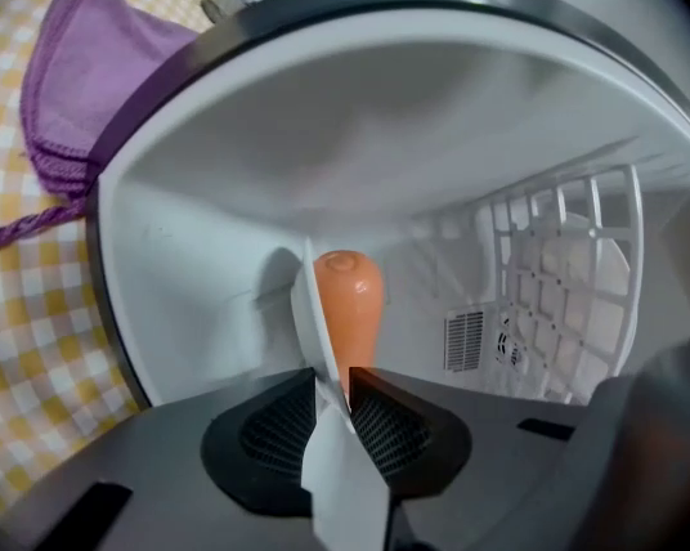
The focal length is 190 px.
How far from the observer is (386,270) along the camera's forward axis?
21.7 centimetres

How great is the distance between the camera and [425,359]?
227 mm

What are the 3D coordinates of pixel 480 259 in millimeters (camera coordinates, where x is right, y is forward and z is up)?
(158, 200, 18)

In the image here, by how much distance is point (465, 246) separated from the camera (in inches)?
7.86

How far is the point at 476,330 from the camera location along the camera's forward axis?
0.213 m

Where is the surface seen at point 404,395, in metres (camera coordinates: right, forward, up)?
(0.024, 0.069, -0.048)

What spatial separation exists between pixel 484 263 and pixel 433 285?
0.069 m

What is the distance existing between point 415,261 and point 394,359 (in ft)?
0.413

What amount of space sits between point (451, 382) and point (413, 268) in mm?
171

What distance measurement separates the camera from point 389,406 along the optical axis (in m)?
0.071

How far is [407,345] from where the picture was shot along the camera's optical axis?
227 millimetres

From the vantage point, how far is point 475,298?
0.207m

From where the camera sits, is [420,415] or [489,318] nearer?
[420,415]

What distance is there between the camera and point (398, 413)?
0.215 feet

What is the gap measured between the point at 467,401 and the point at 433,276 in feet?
0.551
